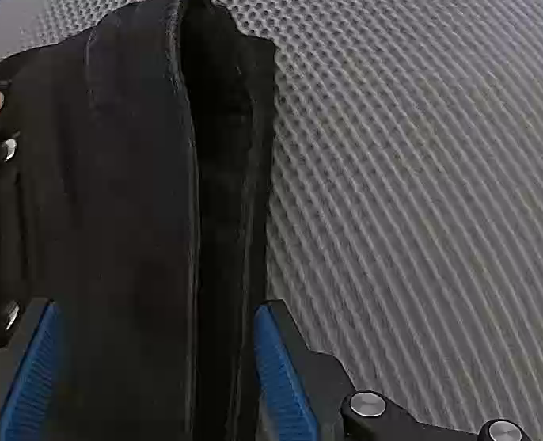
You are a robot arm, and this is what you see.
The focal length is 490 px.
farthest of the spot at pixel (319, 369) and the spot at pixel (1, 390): the spot at pixel (319, 369)
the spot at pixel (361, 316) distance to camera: 16 centimeters
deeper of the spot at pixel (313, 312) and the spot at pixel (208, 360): the spot at pixel (313, 312)
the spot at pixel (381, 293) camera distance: 16 centimeters
